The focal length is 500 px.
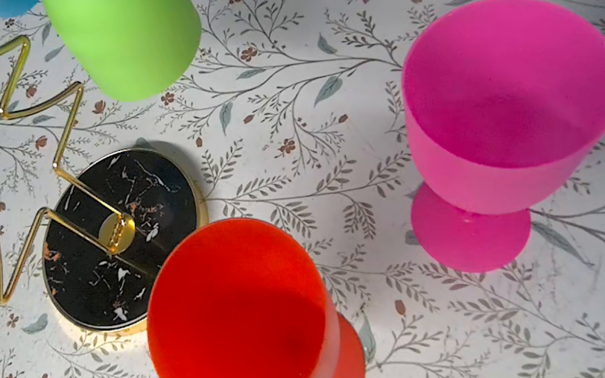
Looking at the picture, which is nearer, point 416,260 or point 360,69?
point 416,260

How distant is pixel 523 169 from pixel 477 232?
16.2 centimetres

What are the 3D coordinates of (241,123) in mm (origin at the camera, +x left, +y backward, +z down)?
(59, -455, -57)

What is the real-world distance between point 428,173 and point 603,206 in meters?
0.17

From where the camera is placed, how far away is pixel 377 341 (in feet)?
1.20

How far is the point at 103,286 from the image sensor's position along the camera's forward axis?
15.70 inches

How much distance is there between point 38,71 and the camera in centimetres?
53.8

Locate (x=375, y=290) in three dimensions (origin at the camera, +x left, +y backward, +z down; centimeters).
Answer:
(-4.7, -37.8, 6.7)

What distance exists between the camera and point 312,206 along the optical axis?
0.41 meters

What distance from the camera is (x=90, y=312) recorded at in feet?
1.29

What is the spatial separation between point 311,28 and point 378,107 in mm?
105

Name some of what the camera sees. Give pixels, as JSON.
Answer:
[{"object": "red glass", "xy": [241, 321]}]

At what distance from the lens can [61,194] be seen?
1.531ft

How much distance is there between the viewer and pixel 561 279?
36.1 centimetres

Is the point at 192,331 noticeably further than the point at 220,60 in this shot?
No

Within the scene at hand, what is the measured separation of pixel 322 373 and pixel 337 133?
0.24 metres

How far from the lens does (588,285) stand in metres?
0.36

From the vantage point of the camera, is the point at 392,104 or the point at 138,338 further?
the point at 392,104
